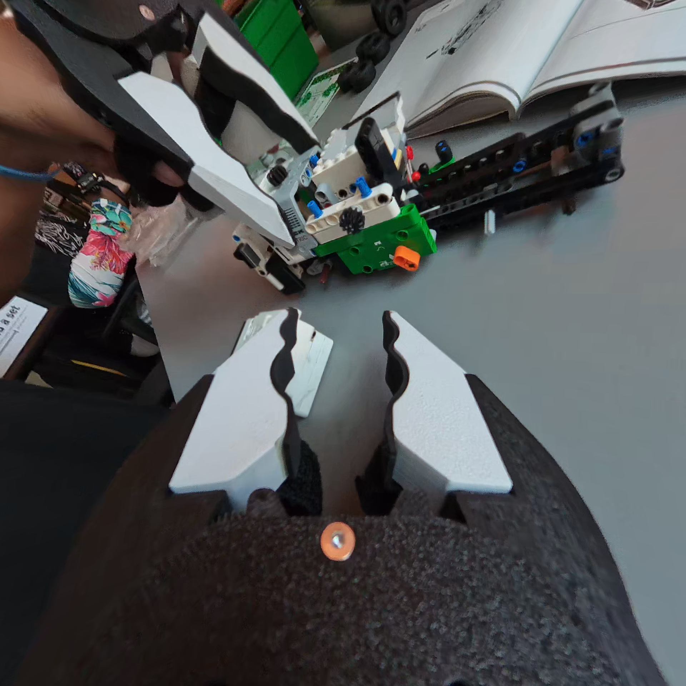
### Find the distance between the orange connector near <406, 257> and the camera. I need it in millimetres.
163 mm

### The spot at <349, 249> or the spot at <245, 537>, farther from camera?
the spot at <349, 249>

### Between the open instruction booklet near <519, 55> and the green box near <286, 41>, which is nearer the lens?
the open instruction booklet

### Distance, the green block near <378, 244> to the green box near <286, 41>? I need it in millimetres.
477 mm

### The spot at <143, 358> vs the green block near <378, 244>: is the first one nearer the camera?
no

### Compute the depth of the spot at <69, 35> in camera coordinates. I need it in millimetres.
116 mm

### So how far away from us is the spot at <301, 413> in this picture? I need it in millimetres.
181 mm

